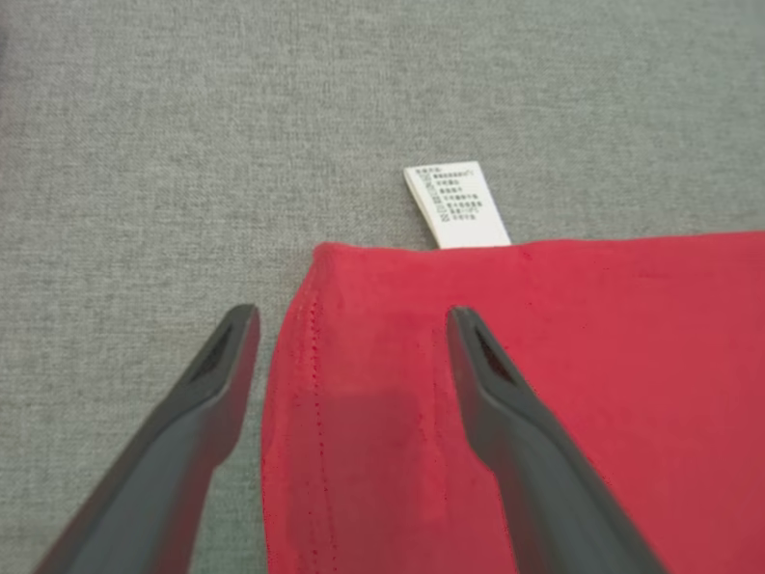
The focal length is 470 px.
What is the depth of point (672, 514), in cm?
13.3
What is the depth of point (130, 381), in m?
0.126
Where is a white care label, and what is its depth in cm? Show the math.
Pixel: (457, 205)
Opposite edges: (438, 164), (473, 247)
Apparent size = √((473 - 438)² + (247 - 164)²) = 90 px
True size ≈ 2.8 cm
Depth = focal length × true size / apparent size = 470 × 2.8 / 90 = 14.6 cm
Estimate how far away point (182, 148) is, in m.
0.144
